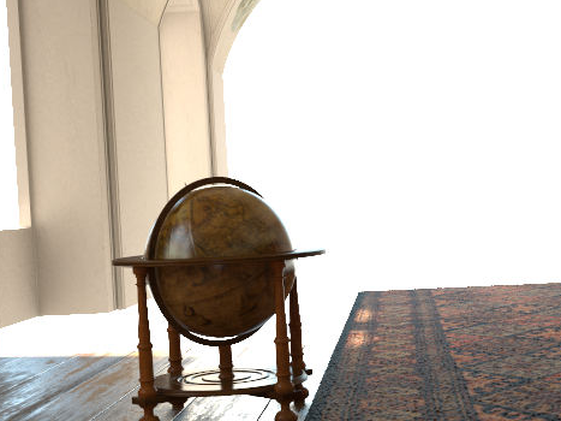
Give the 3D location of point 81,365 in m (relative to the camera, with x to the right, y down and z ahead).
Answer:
(-1.68, 1.30, 9.00)

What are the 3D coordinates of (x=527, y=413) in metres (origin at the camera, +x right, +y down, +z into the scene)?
(1.38, 1.13, 5.85)

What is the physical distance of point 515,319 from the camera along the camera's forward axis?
1034cm

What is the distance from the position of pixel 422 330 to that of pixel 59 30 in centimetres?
656

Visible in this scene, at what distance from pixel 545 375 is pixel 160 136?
10.7 meters

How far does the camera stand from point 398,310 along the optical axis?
461 inches

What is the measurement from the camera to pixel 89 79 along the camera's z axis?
44.8 ft

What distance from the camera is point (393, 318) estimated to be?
36.2 ft

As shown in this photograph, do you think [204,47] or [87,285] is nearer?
[87,285]

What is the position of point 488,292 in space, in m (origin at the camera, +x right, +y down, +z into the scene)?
(2.62, 1.04, 13.32)

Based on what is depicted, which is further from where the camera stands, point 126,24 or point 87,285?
point 126,24

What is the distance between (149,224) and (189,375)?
937 cm

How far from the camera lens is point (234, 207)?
6.10 metres

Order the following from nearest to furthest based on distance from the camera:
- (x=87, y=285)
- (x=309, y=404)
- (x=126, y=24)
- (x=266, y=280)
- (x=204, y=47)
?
(x=266, y=280) < (x=309, y=404) < (x=87, y=285) < (x=126, y=24) < (x=204, y=47)

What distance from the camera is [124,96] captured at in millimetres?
14743

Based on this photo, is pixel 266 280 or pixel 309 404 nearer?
pixel 266 280

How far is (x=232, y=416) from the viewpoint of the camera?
251 inches

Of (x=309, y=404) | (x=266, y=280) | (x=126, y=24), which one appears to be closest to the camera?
(x=266, y=280)

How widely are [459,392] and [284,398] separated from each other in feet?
4.34

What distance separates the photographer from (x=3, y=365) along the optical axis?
9274mm

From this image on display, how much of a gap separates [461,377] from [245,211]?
6.91ft

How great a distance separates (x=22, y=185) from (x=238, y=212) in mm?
8186

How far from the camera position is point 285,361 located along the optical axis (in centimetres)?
594
